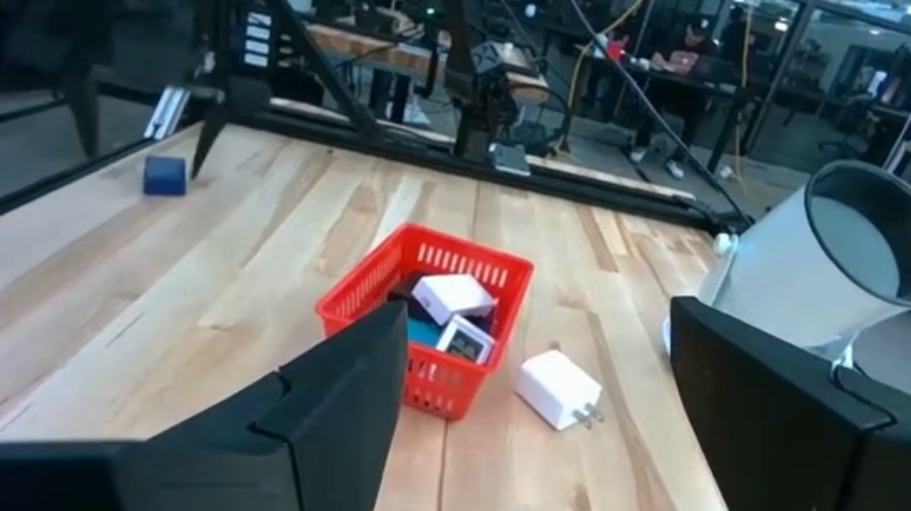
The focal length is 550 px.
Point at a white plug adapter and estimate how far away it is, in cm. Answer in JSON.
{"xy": [559, 389], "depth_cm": 35.4}
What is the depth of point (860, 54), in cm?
401.5
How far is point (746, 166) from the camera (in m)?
4.33
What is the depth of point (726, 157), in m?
4.33
